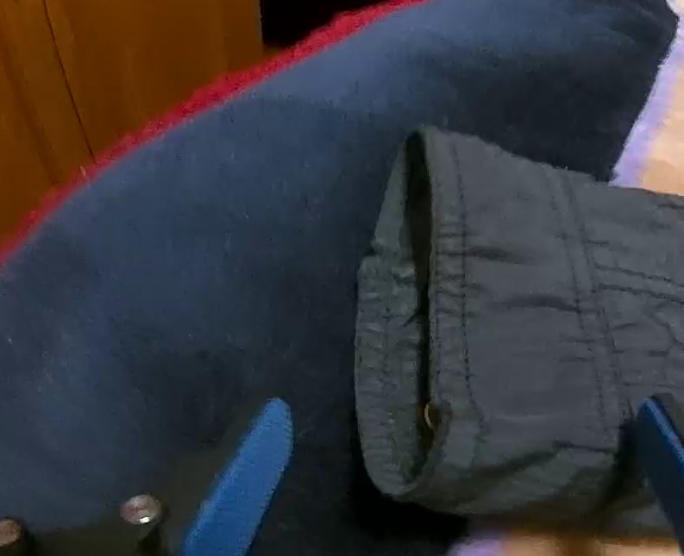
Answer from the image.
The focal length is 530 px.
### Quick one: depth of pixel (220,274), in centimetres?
approximately 13.2cm

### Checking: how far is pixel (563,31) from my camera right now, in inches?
approximately 9.5in

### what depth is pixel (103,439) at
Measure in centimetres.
approximately 10.6cm

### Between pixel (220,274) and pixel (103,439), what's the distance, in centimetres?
approximately 5.0cm

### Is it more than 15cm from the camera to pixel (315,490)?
no

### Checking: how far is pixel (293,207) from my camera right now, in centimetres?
approximately 14.8cm

